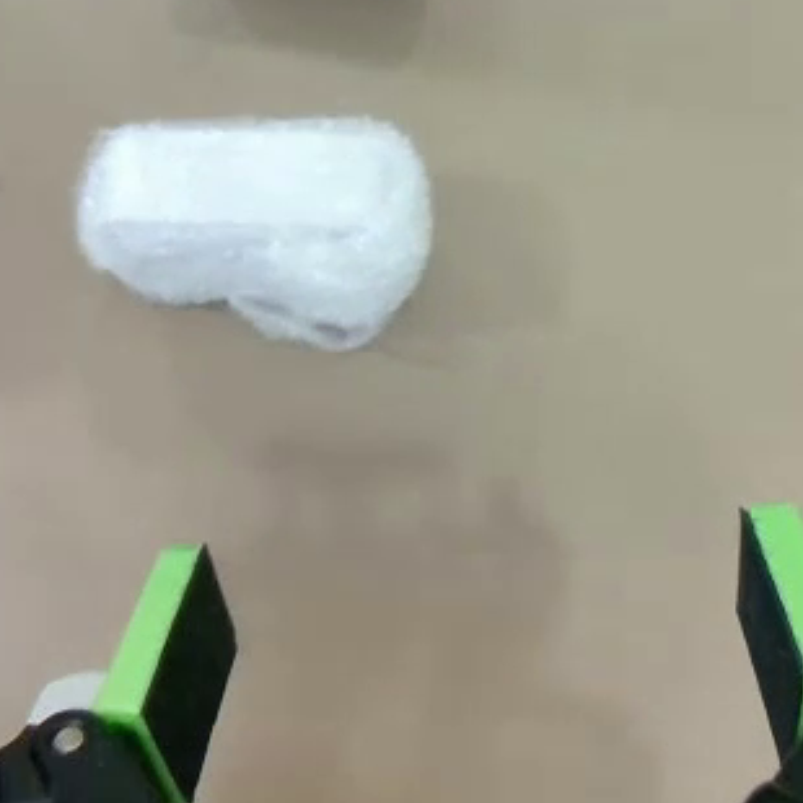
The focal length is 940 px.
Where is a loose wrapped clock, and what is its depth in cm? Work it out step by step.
Position in the image: (255, 224)
Endpoints: (255, 123), (255, 325)
Span in pixels = 325 − 123 = 202 px
Physical span ≈ 8.9 cm
Depth = focal length × physical span / span in pixels = 940 × 8.9 / 202 = 41.4 cm
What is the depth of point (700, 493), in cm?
44.5
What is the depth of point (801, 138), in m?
0.489
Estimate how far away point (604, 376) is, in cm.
45.6
